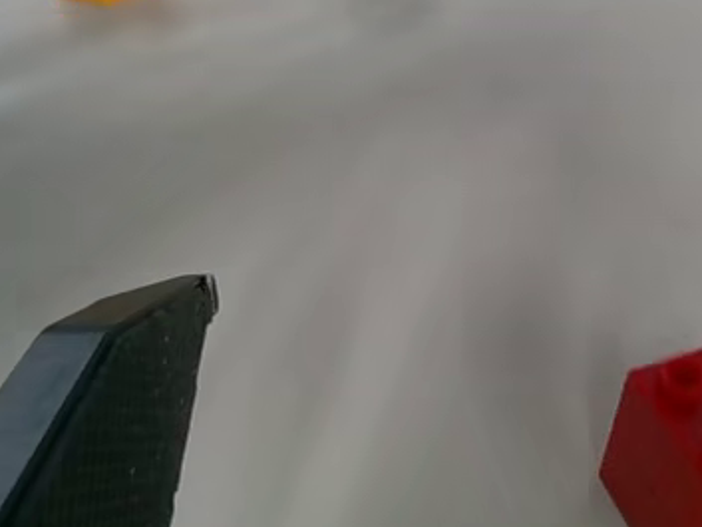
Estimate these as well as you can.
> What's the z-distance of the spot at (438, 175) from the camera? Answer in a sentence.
In this image, the depth of the spot at (438, 175) is roughly 10.3 inches.
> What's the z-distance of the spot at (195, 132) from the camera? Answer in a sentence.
In this image, the depth of the spot at (195, 132) is roughly 11.5 inches.
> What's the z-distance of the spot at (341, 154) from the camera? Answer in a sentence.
In this image, the depth of the spot at (341, 154) is roughly 10.9 inches.
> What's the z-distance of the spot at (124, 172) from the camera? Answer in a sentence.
In this image, the depth of the spot at (124, 172) is roughly 10.9 inches.
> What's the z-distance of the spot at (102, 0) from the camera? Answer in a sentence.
In this image, the depth of the spot at (102, 0) is roughly 14.7 inches.
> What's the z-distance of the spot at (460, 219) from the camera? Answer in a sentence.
In this image, the depth of the spot at (460, 219) is roughly 9.6 inches.
